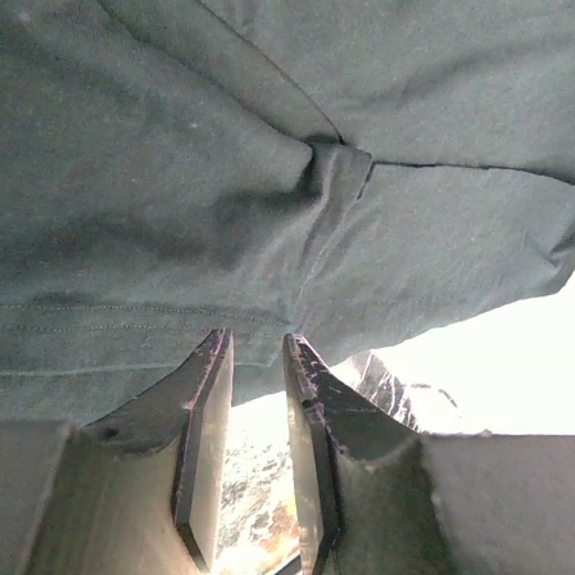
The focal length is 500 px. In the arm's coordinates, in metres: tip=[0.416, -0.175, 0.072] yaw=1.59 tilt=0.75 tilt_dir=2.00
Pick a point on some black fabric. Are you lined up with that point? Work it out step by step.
Black fabric: pixel (112, 163)
Spot straight below the gripper: (187, 285)
Offset right in the image ≈ -0.020 m
Offset up in the image ≈ 0.048 m
Image right, in the arm's axes = (cos(yaw), sin(yaw)) = (cos(1.59), sin(1.59)) = (-0.019, 1.000)
Image up, in the arm's axes = (-sin(yaw), cos(yaw)) = (-1.000, -0.019)
Move = offset right × image right + offset up × image up = -0.020 × (-0.019, 1.000) + 0.048 × (-1.000, -0.019) = (-0.048, -0.021) m
Goal = tip + move = (0.416, -0.175) + (-0.048, -0.021) = (0.368, -0.196) m
Distance to move = √((-0.048)² + (-0.021)²) = 0.052 m
Lined up (within 0.02 m)? 0.052 ≥ 0.02, so no
